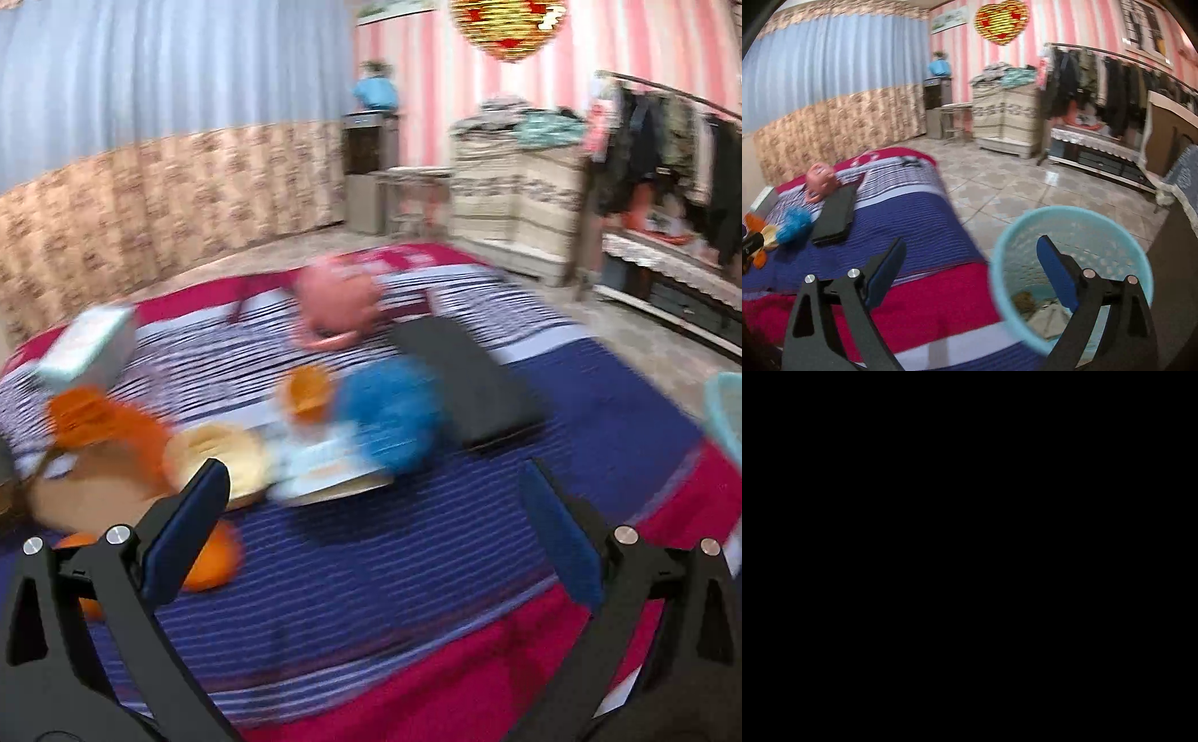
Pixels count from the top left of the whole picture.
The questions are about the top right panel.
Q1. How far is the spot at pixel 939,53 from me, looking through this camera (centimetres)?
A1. roughly 223.6 cm

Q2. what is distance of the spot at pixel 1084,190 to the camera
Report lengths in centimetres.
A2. roughly 128.3 cm

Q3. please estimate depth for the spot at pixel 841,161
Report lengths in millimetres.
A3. roughly 1967 mm

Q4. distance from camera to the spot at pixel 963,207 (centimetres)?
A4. roughly 113.8 cm

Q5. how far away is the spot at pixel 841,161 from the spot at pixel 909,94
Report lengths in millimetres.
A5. roughly 1500 mm

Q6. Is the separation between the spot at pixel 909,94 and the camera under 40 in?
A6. no

